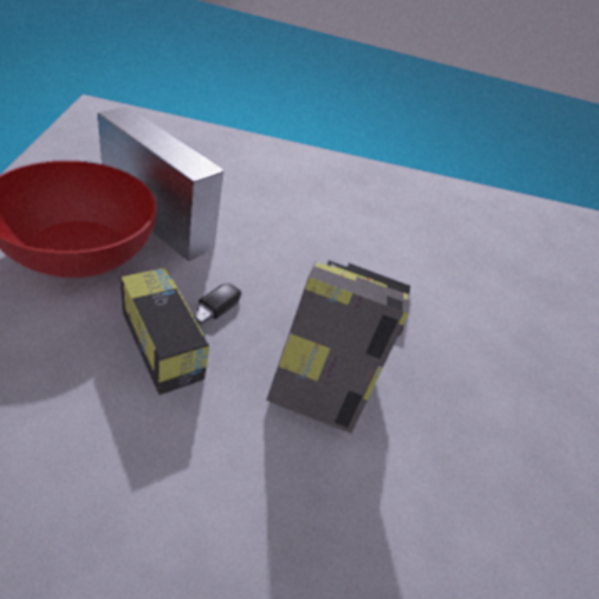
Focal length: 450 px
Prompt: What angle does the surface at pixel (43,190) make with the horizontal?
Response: ~64°

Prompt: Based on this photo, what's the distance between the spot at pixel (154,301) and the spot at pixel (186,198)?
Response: ~0.086 m

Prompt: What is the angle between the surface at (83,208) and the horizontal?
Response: ~45°

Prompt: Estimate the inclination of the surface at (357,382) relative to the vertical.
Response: ~16°

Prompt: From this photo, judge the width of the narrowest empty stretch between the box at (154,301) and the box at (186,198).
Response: ~0.048 m

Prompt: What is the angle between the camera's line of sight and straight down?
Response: ~47°

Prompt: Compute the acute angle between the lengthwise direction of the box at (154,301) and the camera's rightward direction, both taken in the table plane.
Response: ~58°

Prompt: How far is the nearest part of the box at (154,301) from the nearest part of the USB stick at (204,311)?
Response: ~0.010 m

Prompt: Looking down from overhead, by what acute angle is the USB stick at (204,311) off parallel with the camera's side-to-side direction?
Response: ~55°

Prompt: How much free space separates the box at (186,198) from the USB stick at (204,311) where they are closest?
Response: ~0.039 m

